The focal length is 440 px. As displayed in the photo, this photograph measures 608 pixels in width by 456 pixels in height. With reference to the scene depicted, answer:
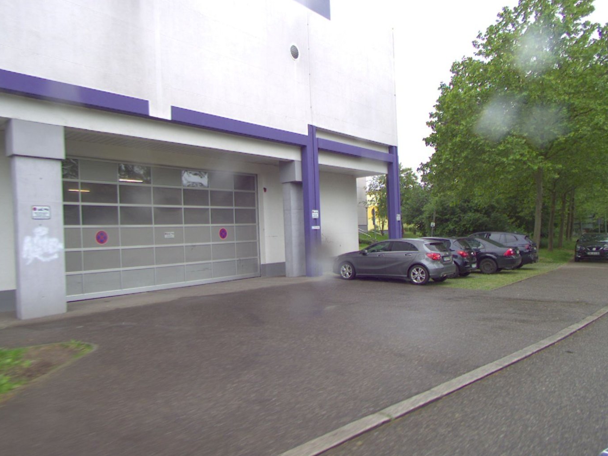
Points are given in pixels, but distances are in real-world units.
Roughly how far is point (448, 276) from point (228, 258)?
798 centimetres

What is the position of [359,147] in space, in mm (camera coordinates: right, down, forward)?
(2441, -3460, 20021)

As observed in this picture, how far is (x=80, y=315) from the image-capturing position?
9.61 meters

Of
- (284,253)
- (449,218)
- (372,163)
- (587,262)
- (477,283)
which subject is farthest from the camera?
(449,218)

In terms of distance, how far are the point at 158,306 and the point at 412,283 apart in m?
7.97

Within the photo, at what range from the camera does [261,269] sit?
18.4 m

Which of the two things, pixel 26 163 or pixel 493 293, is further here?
pixel 493 293

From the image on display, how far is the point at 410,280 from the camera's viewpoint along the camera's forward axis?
1573 cm

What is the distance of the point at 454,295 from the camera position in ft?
39.0

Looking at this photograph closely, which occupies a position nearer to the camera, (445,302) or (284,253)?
(445,302)

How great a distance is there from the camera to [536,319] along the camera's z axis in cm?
854

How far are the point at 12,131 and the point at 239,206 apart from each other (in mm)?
9177

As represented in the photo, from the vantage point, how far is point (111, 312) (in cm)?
975

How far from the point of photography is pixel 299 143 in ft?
55.2

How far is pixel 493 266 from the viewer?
18313 mm

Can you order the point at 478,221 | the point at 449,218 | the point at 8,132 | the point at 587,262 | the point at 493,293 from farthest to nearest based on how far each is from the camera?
the point at 449,218, the point at 478,221, the point at 587,262, the point at 493,293, the point at 8,132

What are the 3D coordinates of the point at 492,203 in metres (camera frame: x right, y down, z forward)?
(16.46, -2.08, 40.66)

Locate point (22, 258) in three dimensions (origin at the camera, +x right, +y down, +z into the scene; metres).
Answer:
(-6.40, 0.66, 9.48)

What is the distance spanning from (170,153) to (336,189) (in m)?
9.75

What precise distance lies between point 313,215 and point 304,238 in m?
1.10

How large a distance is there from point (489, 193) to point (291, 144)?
23.8 m

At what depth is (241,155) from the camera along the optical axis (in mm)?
16340

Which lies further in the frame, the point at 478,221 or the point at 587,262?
the point at 478,221
